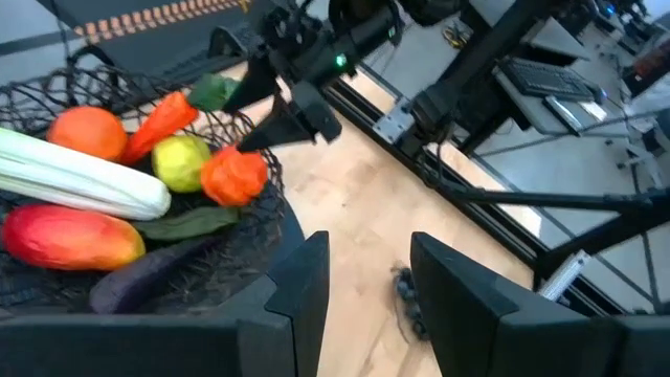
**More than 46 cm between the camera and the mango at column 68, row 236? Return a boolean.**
false

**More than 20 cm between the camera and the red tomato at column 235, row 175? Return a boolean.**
true

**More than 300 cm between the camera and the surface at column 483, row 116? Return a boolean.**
false

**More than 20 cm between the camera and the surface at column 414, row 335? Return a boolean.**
true

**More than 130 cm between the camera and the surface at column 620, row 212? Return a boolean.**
false

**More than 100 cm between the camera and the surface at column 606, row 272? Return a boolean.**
true

